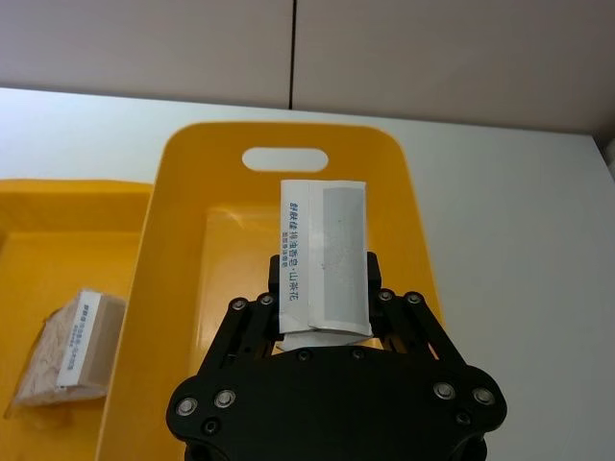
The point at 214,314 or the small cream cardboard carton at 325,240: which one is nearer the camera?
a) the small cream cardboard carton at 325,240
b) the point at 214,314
a)
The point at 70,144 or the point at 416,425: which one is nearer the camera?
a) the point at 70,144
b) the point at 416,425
b)
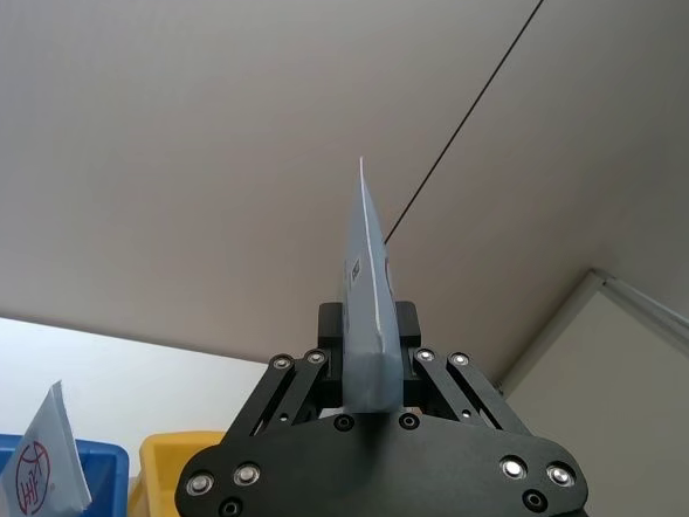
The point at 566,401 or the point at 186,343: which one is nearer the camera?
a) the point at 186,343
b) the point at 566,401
a)
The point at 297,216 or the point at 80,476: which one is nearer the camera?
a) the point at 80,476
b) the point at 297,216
a)
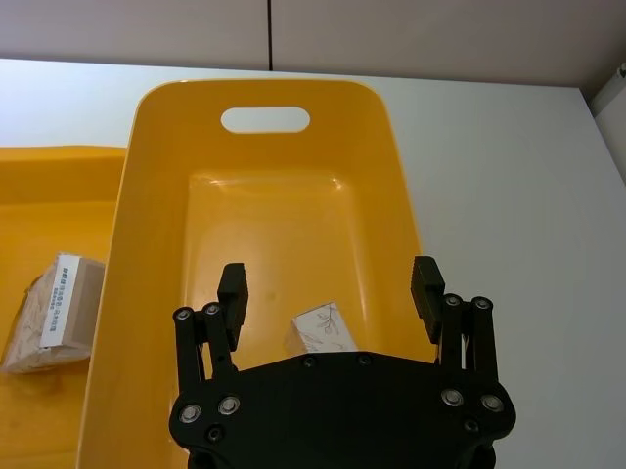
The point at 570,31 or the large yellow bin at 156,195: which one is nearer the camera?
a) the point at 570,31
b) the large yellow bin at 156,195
b)
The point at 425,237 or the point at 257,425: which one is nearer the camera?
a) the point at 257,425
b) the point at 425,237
a)
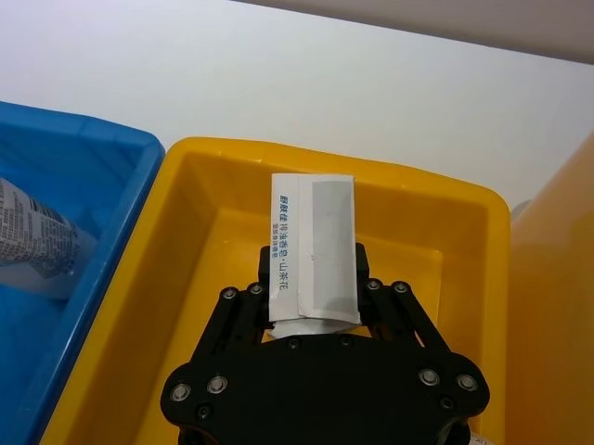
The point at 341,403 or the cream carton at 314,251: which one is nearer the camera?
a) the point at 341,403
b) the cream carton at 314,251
a)
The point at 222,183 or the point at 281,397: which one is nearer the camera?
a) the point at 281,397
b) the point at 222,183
a)
